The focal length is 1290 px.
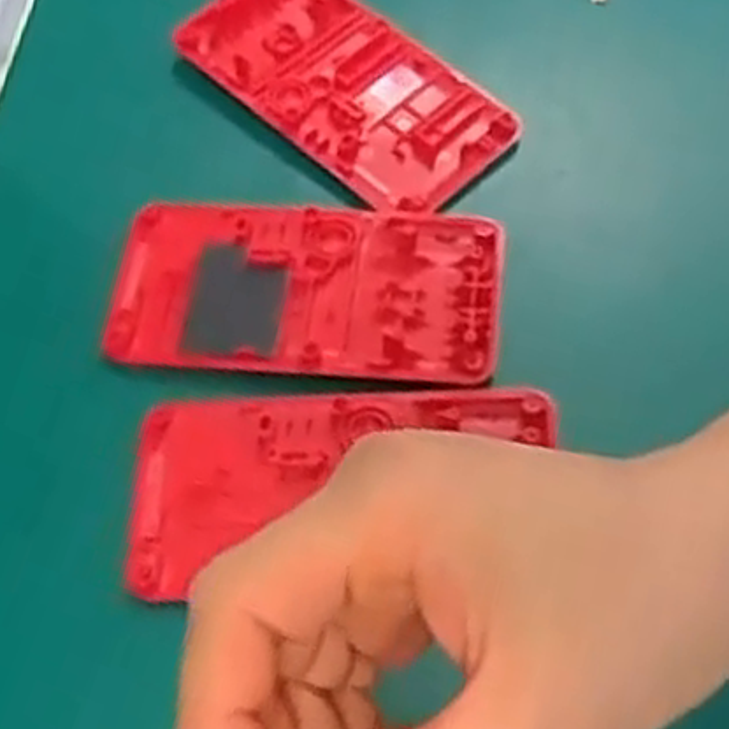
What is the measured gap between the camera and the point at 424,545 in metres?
0.22

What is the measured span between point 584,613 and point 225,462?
171 mm

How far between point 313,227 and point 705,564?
21.7 cm

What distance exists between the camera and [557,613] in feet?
0.74

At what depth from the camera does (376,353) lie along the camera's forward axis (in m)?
0.39

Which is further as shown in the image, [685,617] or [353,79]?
[353,79]

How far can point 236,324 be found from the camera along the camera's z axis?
40.0cm

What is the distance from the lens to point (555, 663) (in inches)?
8.88

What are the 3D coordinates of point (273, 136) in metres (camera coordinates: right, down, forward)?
(-0.033, -0.081, 0.452)

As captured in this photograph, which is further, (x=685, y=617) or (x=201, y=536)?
(x=201, y=536)

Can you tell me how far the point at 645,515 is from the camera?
0.774 feet

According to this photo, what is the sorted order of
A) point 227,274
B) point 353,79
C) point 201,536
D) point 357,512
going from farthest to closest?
point 353,79
point 227,274
point 201,536
point 357,512

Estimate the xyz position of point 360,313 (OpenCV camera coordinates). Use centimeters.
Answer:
(-0.1, -1.6, 40.9)

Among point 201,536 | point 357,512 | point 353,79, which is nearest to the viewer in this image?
point 357,512

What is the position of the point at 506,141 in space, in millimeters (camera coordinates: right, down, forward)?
(49, -77, 442)

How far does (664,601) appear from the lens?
0.23 m

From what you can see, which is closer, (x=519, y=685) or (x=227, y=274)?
(x=519, y=685)

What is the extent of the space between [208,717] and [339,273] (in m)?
0.22

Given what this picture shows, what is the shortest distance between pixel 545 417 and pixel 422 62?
5.92 inches

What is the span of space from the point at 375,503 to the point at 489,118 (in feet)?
0.83

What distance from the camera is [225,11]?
1.533ft

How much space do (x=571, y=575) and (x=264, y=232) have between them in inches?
8.65

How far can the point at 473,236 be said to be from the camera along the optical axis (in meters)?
0.41
